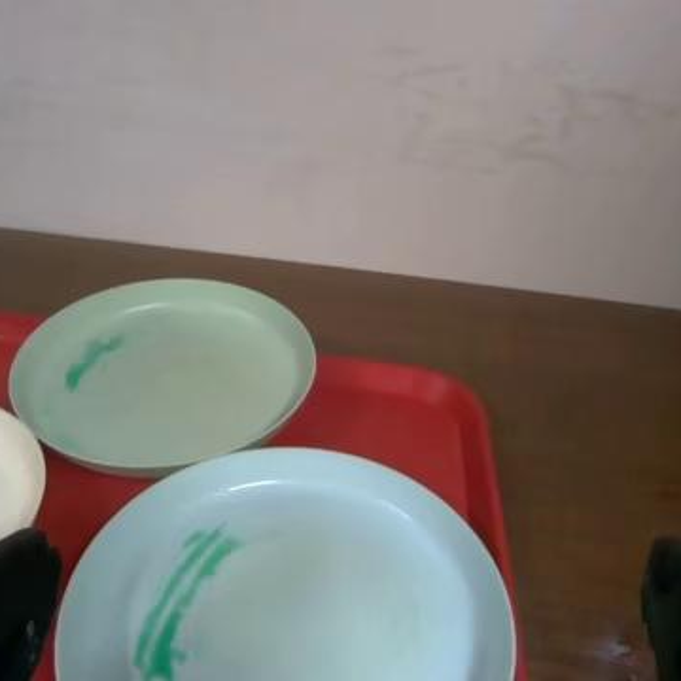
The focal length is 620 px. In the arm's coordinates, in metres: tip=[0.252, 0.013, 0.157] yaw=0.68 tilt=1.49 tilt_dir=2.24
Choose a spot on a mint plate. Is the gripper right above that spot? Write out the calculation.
Mint plate: at (165, 369)
Spot straight below the gripper: below the image
Offset right in the image ≈ -0.111 m
Offset up in the image ≈ 0.285 m
Image right, in the arm's axes = (cos(yaw), sin(yaw)) = (cos(0.68), sin(0.68)) = (0.778, 0.629)
Image up, in the arm's axes = (-sin(yaw), cos(yaw)) = (-0.629, 0.778)
Move = offset right * image right + offset up * image up = -0.111 * (0.778, 0.629) + 0.285 * (-0.629, 0.778) = (-0.266, 0.152) m
Goal = tip + move = (0.252, 0.013) + (-0.266, 0.152) = (-0.014, 0.165) m
Length of the move = sqrt((-0.266)^2 + 0.152^2) = 0.306 m
Lined up (within 0.02 m)? 0.306 >= 0.02, so no
